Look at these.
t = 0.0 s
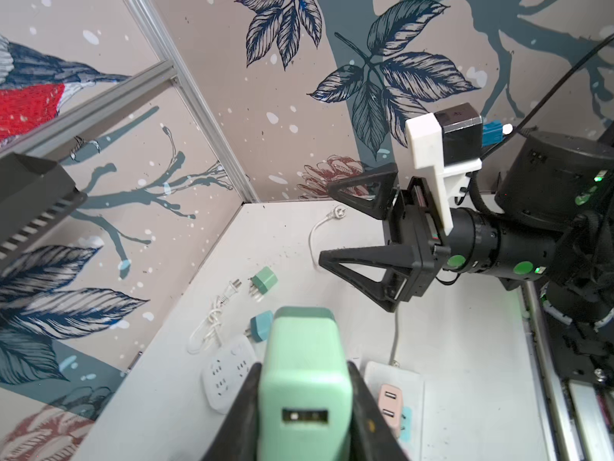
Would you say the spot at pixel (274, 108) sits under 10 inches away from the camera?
no
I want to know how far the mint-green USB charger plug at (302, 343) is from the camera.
about 3.3 inches
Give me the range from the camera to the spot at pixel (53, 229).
about 19.0 inches
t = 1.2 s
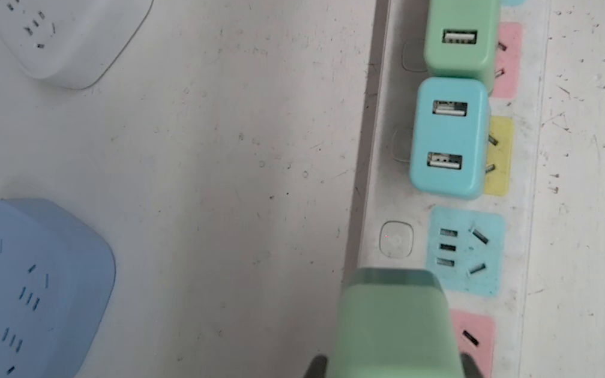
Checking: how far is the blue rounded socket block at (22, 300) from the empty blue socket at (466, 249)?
about 10.3 inches
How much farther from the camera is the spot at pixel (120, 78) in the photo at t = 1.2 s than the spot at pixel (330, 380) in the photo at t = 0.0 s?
9.2 inches
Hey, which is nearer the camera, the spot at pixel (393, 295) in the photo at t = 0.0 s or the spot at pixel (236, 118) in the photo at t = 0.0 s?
the spot at pixel (393, 295) in the photo at t = 0.0 s
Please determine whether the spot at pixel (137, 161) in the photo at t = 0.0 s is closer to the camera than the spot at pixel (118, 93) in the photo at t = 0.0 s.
no
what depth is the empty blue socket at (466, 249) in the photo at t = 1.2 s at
about 6.9 inches
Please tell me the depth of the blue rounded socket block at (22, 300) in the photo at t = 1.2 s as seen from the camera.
about 11.4 inches
